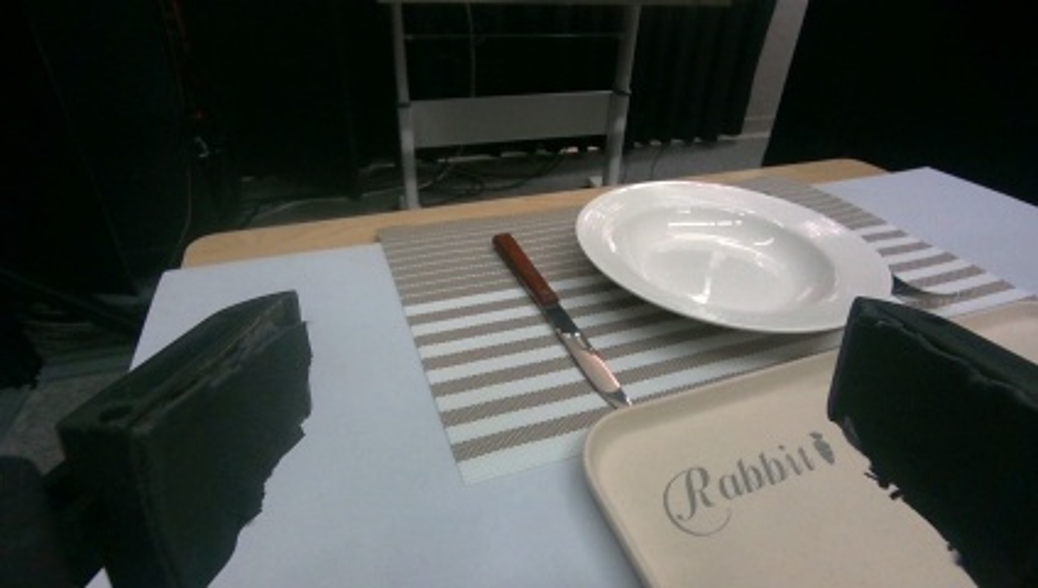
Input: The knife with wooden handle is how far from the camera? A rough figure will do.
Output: About 312 mm
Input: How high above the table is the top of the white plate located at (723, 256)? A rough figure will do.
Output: About 34 mm
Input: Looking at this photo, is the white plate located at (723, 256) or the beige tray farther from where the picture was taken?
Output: The white plate
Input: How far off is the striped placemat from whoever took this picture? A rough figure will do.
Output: About 295 mm
